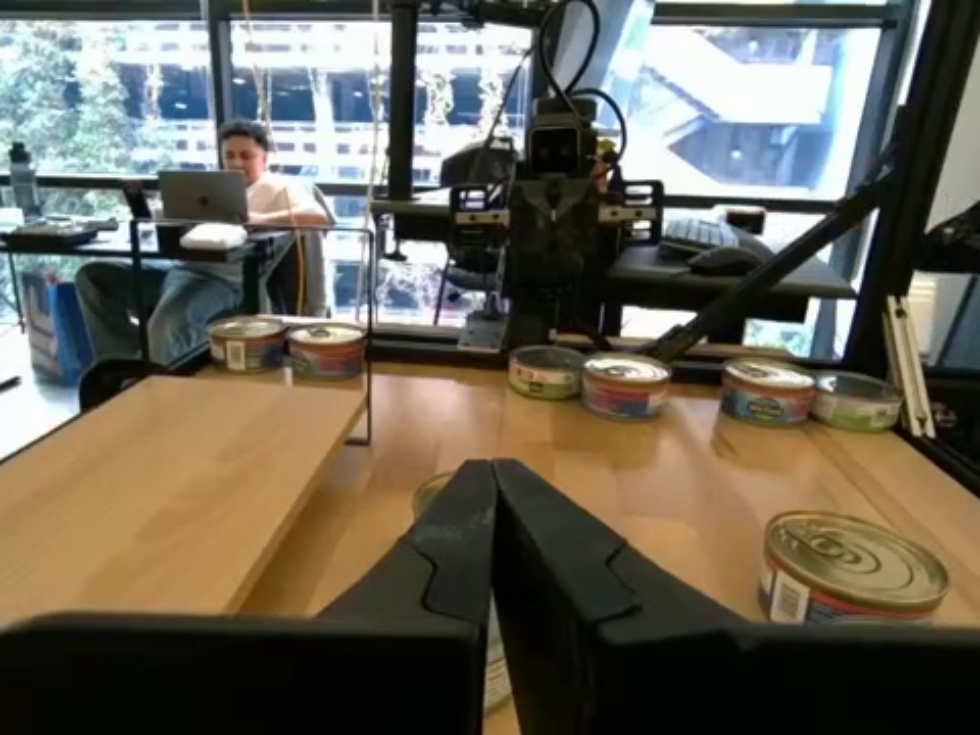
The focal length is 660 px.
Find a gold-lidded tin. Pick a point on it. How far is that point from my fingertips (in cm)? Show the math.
Where the fingertips would meet: at (491, 492), depth: about 11.0 cm
Gold-lidded tin: at (844, 572), depth: about 34.5 cm
Ahead = object depth - fingertip depth = 34.5 - 11.0 = 23.5 cm
Right of the fingertips: about 20.8 cm
Down from the fingertips: about 8.4 cm
Straight-line distance = sqrt(ahead^2 + right^2 + down^2) = sqrt(23.5^2 + 20.8^2 + 8.4^2) = 32.5 cm
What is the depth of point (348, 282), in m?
2.83
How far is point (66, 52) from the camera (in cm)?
276.2
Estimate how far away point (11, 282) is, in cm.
271.3
